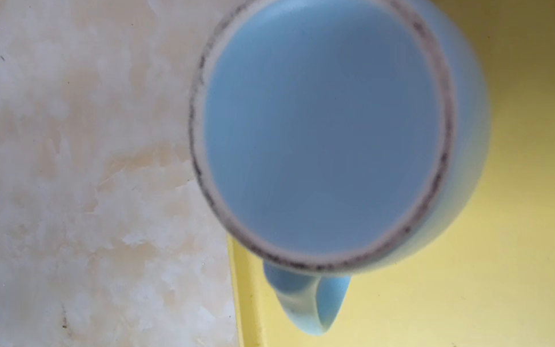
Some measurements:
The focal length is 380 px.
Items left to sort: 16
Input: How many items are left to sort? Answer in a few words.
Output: 16 items
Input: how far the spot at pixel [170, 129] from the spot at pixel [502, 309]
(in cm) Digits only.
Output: 18.6
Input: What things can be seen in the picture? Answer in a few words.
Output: light blue mug, yellow flat object, mottled pale surface
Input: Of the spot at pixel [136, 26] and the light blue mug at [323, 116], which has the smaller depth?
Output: light blue mug at [323, 116]
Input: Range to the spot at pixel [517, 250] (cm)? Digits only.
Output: 15.4
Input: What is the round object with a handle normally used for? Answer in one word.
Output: drinking
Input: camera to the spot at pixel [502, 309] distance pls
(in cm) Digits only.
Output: 15.8
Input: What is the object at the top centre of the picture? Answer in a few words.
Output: an upside-down light blue mug
